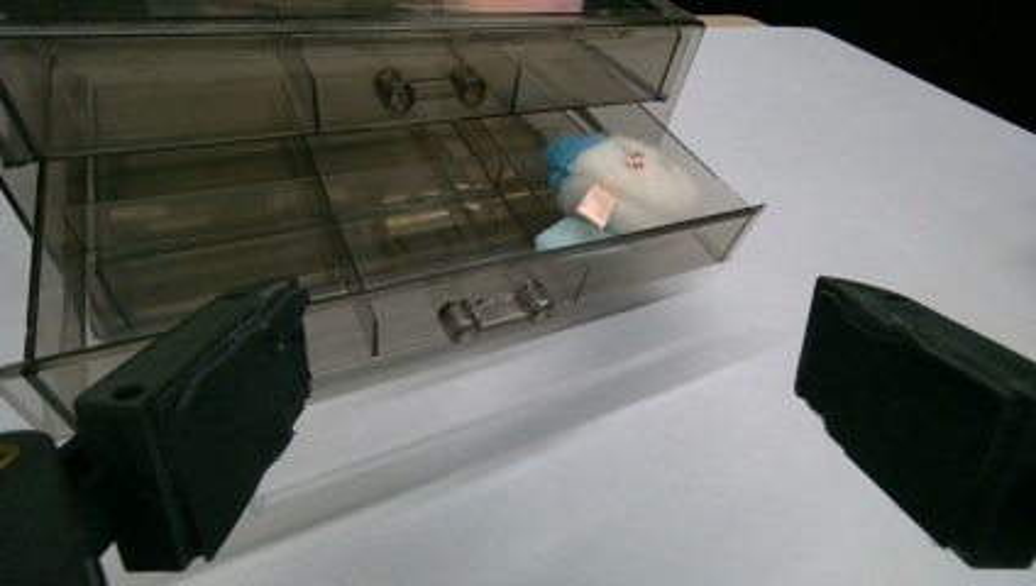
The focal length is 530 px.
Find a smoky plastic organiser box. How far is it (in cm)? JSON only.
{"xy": [213, 179], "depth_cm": 23.8}
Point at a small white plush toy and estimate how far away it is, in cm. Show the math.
Pixel: (624, 191)
Opposite edges: (555, 191), (697, 191)
Span in the image = 697 - 555 = 142 px
True span: about 5.2 cm
Depth = focal length * true span / span in the image = 530 * 5.2 / 142 = 19.4 cm
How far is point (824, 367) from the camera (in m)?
0.087
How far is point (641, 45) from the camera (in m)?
0.207
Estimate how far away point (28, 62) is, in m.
0.131
